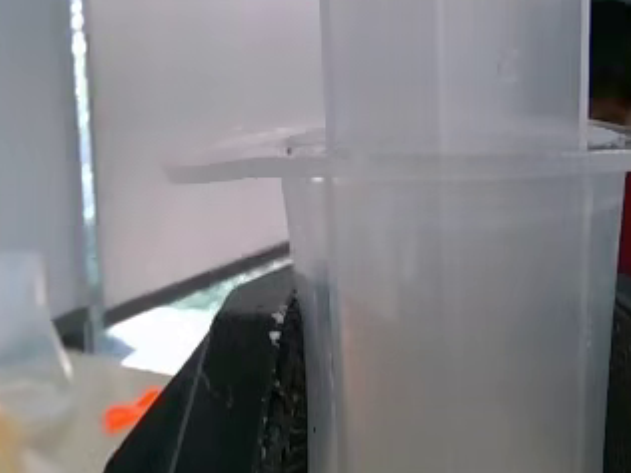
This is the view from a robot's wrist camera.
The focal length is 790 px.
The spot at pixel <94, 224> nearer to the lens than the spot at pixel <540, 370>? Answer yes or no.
no

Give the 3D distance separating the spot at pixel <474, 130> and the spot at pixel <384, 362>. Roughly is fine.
25 mm

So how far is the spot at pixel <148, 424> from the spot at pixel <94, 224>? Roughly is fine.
900 mm

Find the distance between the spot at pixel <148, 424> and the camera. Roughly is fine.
71 mm

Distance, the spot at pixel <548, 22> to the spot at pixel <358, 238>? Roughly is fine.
29 mm

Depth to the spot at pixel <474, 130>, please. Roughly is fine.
79 mm

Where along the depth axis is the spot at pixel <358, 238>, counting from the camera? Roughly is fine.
79 mm

